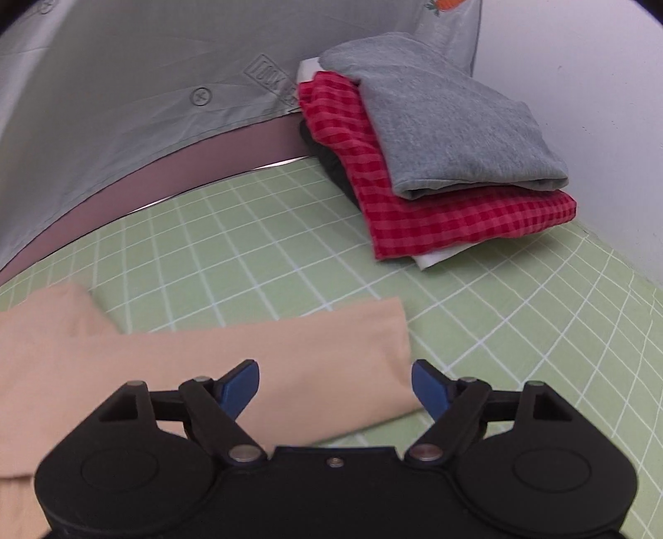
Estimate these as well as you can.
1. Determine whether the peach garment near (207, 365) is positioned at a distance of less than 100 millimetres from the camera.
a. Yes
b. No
b
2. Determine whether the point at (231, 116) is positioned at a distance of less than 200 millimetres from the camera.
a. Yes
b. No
b
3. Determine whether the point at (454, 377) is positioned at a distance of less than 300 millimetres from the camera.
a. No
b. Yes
b
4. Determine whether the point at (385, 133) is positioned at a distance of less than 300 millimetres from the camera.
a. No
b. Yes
b
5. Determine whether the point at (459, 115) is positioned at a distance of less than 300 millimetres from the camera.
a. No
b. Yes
b
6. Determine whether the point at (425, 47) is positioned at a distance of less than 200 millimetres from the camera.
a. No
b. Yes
a
